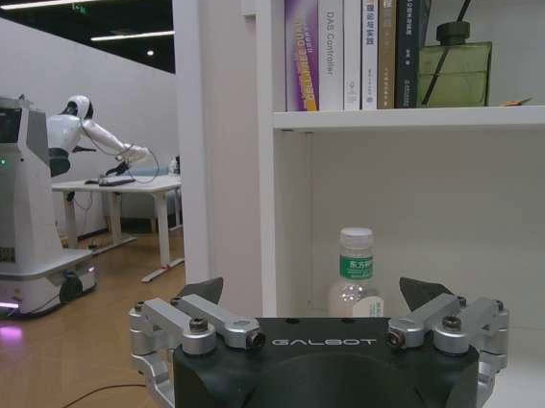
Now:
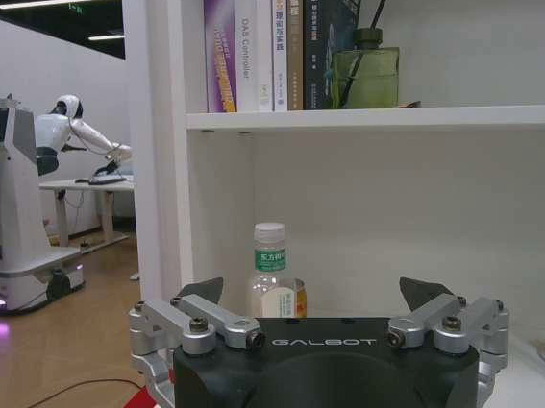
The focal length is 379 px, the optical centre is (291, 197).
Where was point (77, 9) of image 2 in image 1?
[80, 9]
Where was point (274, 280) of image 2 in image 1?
[360, 289]
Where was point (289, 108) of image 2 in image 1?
[379, 107]
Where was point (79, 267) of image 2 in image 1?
[91, 269]
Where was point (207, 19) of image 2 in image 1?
[288, 12]
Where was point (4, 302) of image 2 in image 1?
[18, 306]
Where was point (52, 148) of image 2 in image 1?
[64, 149]
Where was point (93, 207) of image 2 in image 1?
[100, 209]
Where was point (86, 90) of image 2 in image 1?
[93, 90]
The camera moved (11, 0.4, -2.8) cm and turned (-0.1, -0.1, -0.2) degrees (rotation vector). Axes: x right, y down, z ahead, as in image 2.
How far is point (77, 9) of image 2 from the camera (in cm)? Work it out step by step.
Same point in image 1: (80, 9)
Lens distortion: small
With the camera's turn undone = (80, 9) rotated by (0.1, 0.1, 0.2) degrees = (81, 8)
Disparity in x = 81 - 77 = 4 px, too small to triangulate
Estimated depth ≈ 481.8 cm
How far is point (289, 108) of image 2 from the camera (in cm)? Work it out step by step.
Same point in image 1: (379, 107)
Lens distortion: small
With the camera's turn undone = (379, 107) rotated by (0.1, 0.1, 0.2) degrees = (380, 107)
Disparity in x = 380 - 289 = 91 px
Pixels from centre = 380 - 291 = 89 px
Depth = (focal length × move right - pixels from centre × move ahead) / disparity = (379 × 11 - 89 × (-2.8)) / 91 = (4169 - (-249.2)) / 91 = 4418.2 / 91 = 48.6 cm
